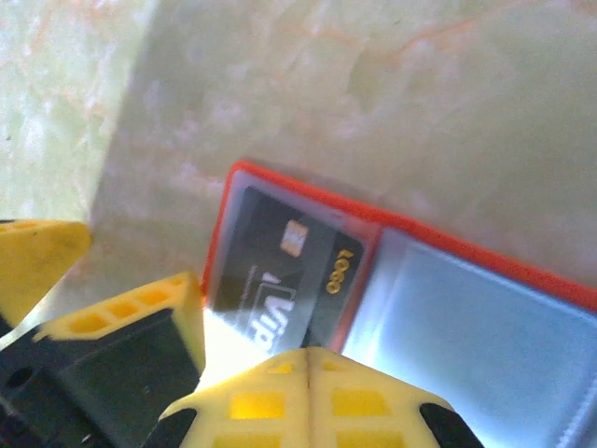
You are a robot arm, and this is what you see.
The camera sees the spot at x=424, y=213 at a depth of five inches.
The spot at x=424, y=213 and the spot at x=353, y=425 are three inches apart.
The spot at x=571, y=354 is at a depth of four inches.
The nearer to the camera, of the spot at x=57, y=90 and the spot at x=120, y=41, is the spot at x=120, y=41.
